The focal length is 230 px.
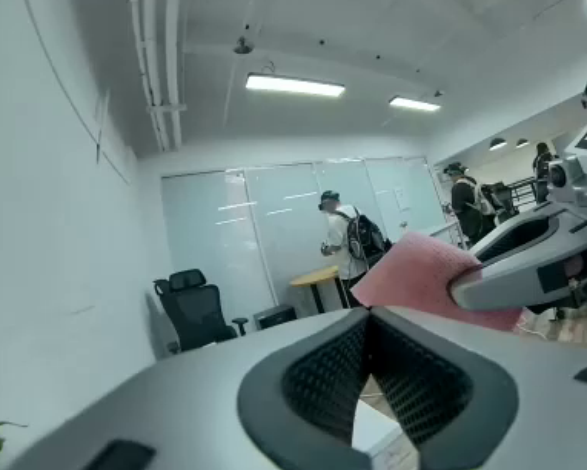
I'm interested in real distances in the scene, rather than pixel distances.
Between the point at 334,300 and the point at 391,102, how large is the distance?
10.669 ft

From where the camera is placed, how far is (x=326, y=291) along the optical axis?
337.8 centimetres

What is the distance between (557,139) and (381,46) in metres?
5.26

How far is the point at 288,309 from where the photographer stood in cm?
283.6

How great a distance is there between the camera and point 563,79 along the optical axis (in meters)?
1.79

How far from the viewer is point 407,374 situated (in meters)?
0.08

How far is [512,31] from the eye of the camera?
1938 mm

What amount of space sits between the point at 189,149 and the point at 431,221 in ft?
15.88

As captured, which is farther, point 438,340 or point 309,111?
point 309,111

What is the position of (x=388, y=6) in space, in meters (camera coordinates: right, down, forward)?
(1.055, -3.070, 2.027)

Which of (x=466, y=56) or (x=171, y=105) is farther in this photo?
(x=466, y=56)

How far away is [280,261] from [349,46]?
3.46 m

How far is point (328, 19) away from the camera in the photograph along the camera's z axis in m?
2.29

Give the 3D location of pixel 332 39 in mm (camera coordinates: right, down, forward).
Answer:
(397, -2839, 2643)

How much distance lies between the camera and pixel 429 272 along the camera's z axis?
0.475 ft

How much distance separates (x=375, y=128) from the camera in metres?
4.38

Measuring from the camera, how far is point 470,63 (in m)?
3.03

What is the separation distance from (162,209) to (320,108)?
3.13 meters

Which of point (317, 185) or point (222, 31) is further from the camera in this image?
point (317, 185)

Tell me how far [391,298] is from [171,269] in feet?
10.71

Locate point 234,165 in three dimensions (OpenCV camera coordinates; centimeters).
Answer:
(-89.4, -99.4, 338.1)
